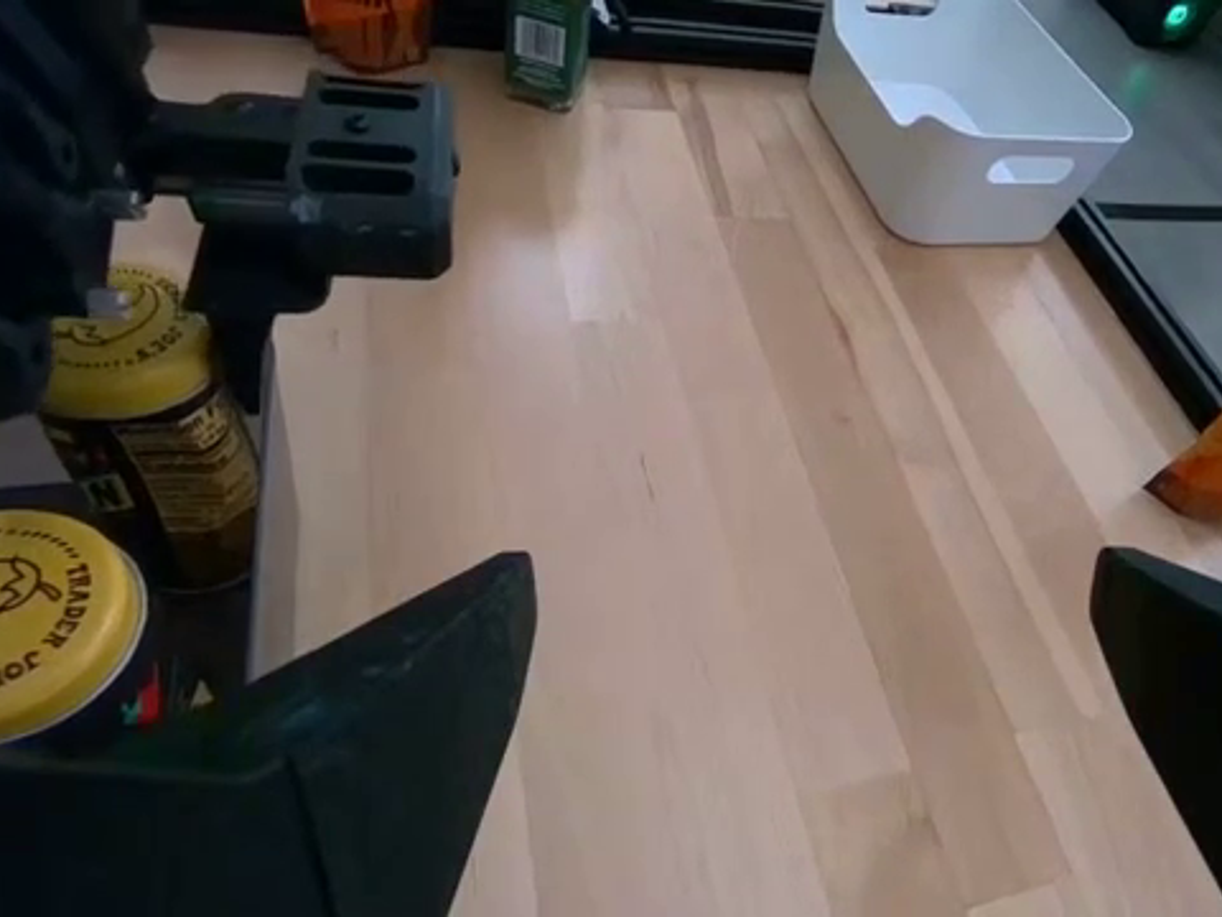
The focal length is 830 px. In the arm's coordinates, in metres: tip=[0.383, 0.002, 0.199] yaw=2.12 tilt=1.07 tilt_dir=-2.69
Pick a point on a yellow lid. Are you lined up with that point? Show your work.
Yellow lid: at (29, 594)
Spot straight below the gripper: (639, 915)
Error right in the image ≈ -0.142 m
Error up in the image ≈ 0.030 m
Image right, in the arm's axes = (cos(yaw), sin(yaw)) = (cos(2.12), sin(2.12)) = (-0.522, 0.853)
Image up, in the arm's axes = (-sin(yaw), cos(yaw)) = (-0.853, -0.522)
Move = error right × image right + error up × image up = -0.142 × (-0.522, 0.853) + 0.030 × (-0.853, -0.522) = (0.049, -0.137) m
New position = tip + move = (0.383, 0.002) + (0.049, -0.137) = (0.432, -0.135) m
Length of the move = √(0.049² + (-0.137)²) = 0.145 m
Lined up (within 0.02 m)? 0.145 ≥ 0.02, so no
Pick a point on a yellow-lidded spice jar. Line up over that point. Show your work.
Yellow-lidded spice jar: at (143, 416)
Spot straight below the gripper: (639, 915)
Error right in the image ≈ -0.149 m
Error up in the image ≈ 0.089 m
Image right, in the arm's axes = (cos(yaw), sin(yaw)) = (cos(2.12), sin(2.12)) = (-0.522, 0.853)
Image up, in the arm's axes = (-sin(yaw), cos(yaw)) = (-0.853, -0.522)
Move = error right × image right + error up × image up = -0.149 × (-0.522, 0.853) + 0.089 × (-0.853, -0.522) = (0.002, -0.174) m
New position = tip + move = (0.383, 0.002) + (0.002, -0.174) = (0.385, -0.172) m
Length of the move = √(0.002² + (-0.174)²) = 0.174 m
Lined up before moving (within 0.02 m)? 0.174 ≥ 0.02, so no
